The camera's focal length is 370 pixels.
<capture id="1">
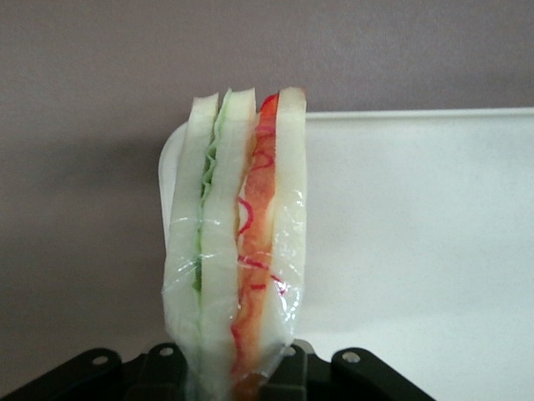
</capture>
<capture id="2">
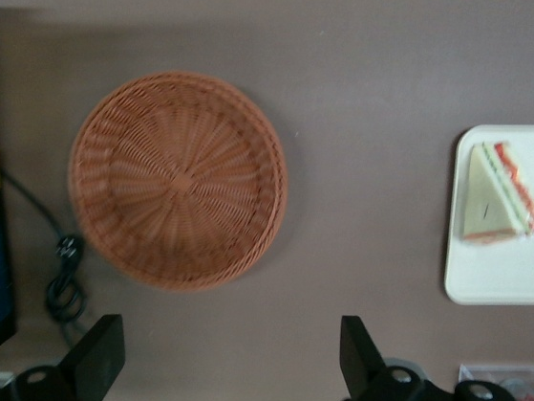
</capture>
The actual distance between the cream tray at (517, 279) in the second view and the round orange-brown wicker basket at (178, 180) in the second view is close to 21 in.
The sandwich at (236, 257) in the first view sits 5 in from the camera.
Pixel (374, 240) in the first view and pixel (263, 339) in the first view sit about 5 in from each other.
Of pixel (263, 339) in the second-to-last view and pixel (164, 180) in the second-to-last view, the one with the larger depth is pixel (164, 180) in the second-to-last view.
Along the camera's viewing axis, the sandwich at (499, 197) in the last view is 19 in out.
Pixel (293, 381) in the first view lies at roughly 4 in from the camera.
